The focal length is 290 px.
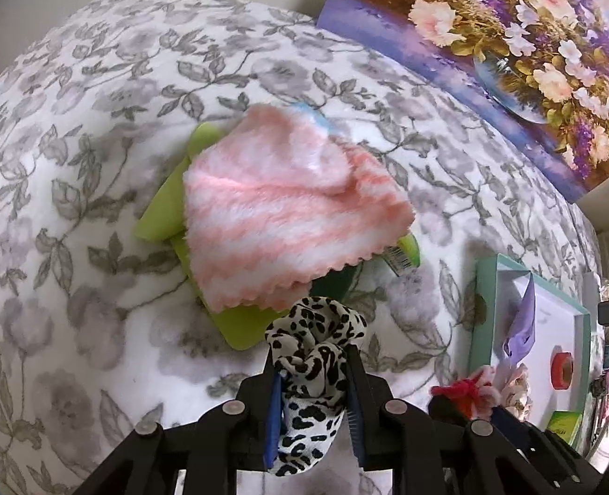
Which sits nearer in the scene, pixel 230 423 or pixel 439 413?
pixel 230 423

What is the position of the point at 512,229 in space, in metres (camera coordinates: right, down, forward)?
(0.266, -0.031, 0.299)

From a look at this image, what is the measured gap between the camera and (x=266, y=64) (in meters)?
0.28

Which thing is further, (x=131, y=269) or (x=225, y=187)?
(x=131, y=269)

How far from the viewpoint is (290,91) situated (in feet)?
0.89

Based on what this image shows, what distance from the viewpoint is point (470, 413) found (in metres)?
0.14

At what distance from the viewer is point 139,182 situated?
0.651 ft

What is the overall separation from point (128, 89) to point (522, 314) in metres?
0.45

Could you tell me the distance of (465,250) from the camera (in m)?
0.26

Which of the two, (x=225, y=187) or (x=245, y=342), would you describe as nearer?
(x=225, y=187)

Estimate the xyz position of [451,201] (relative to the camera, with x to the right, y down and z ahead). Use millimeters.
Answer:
(155, -52, 275)

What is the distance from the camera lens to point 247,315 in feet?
0.60

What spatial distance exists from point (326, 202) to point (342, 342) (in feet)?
0.27

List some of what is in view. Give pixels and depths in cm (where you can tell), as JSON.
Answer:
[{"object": "leopard-print scrunchie", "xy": [312, 357]}, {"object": "pink striped cloth", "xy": [288, 202], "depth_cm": 15.5}]

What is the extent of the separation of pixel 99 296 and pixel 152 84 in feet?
0.72

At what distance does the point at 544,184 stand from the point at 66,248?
2.175ft

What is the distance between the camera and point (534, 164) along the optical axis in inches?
15.20

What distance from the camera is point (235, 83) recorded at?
0.26 metres
